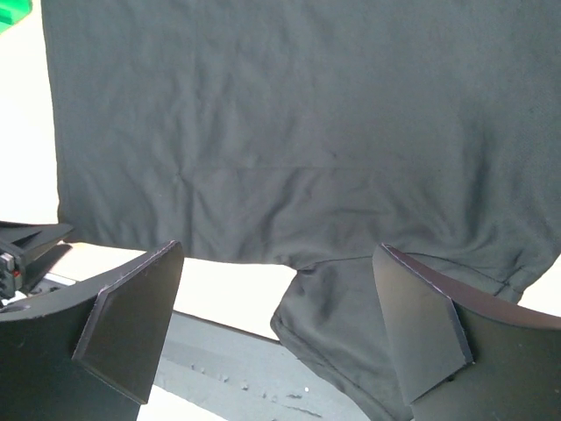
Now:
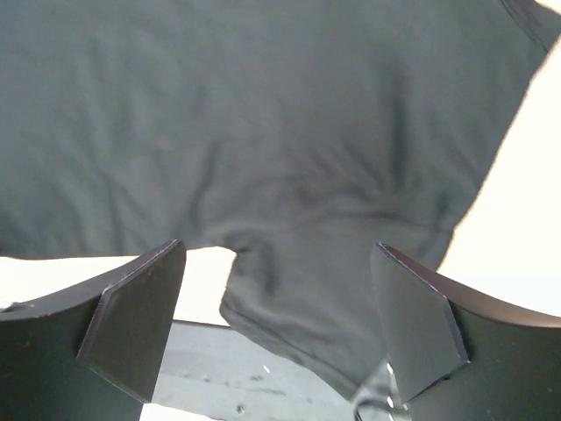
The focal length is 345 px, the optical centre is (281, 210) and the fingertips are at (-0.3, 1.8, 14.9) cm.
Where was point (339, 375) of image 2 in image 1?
[380, 409]
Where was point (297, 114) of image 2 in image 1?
[379, 154]
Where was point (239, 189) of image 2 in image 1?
[313, 214]
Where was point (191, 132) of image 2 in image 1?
[276, 156]
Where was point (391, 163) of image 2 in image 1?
[467, 214]
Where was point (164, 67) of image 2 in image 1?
[260, 95]
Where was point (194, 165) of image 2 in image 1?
[273, 185]
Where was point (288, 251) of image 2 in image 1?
[350, 279]
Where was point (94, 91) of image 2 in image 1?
[191, 106]
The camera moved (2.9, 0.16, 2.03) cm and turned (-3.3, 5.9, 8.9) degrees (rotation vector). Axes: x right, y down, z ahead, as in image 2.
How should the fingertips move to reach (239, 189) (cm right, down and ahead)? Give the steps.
Same point in image 1: (313, 214)
Lens distortion: small
Without the rotation = (313, 214) rotated by (3.3, -5.9, -8.9) degrees = (276, 192)
Disparity in x = 276 - 239 = 37 px
Pixels from centre = 276 - 281 = -5 px
Depth = (focal length * move right - pixels from centre * move ahead) / disparity = (345 * 2.9 - (-5) * 2.03) / 37 = (1000.5 - (-10.15)) / 37 = 1010.65 / 37 = 27.3 cm
Right of the camera = (x - centre x) * depth / focal length = (239 - 281) * 27.3 / 345 = -3.3 cm
Down from the camera = (y - centre y) * depth / focal length = (189 - 210) * 27.3 / 345 = -1.7 cm
Offset = (right, down, depth) - fingertips = (-3.3, -1.7, 27.3) - (-0.3, 1.8, 14.9) = (-3.0, -3.5, 12.4) cm
Would closing now pinch that exact spot? no
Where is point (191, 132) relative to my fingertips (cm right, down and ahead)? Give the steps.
Same point in image 1: (276, 156)
Lens distortion: small
Without the rotation = (276, 156) rotated by (3.3, -5.9, -8.9) degrees = (230, 139)
Disparity in x = 230 - 191 = 39 px
Pixels from centre = 230 - 281 = -51 px
Depth = (focal length * move right - pixels from centre * move ahead) / disparity = (345 * 2.9 - (-51) * 2.03) / 39 = (1000.5 - (-103.53)) / 39 = 1104.03 / 39 = 28.3 cm
Right of the camera = (x - centre x) * depth / focal length = (191 - 281) * 28.3 / 345 = -7.4 cm
Down from the camera = (y - centre y) * depth / focal length = (132 - 210) * 28.3 / 345 = -6.4 cm
Offset = (right, down, depth) - fingertips = (-7.4, -6.4, 28.3) - (-0.3, 1.8, 14.9) = (-7.1, -8.2, 13.4) cm
Would closing now pinch that exact spot? no
